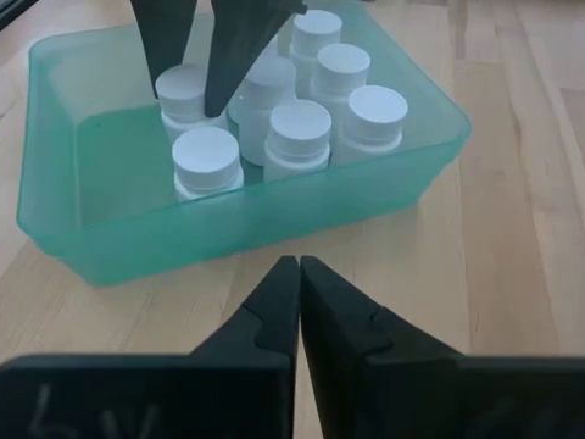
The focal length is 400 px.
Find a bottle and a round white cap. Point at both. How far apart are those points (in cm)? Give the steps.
Bottle: at (377, 109), depth: about 23.4 cm
Round white cap: at (206, 162), depth: about 20.8 cm
Offset across the image: about 10.3 cm
Depth offset = 23.4 - 20.8 = 2.6 cm
Straight-line distance = sqrt(offset across the image^2 + depth offset^2) = sqrt(10.3^2 + 2.6^2) = 10.6 cm
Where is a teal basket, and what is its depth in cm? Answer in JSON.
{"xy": [111, 165], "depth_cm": 30.2}
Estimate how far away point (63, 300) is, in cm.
23.7
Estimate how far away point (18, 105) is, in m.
0.348
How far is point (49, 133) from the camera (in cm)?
26.3
